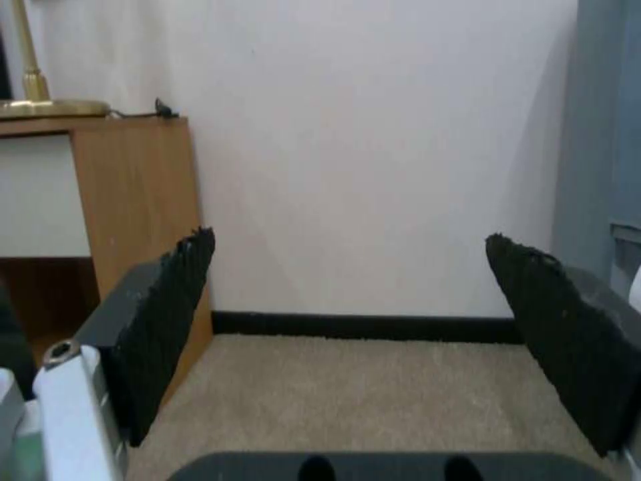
- Estimate the camera's range to the point at (281, 328). (in cm) Reply in plain English.
- The camera is 86.3 cm from the point at (281, 328).
- What's the camera depth reading for the point at (476, 381) in cm? Reply in plain English.
- Roughly 68.3 cm.
- distance the point at (155, 101) and the point at (281, 328)
(in cm) Reply in plain English.
- ~53.3 cm
- how about the point at (455, 258), is it farther than 200 cm from the camera
Write 1 for yes and 0 for no.
- 0
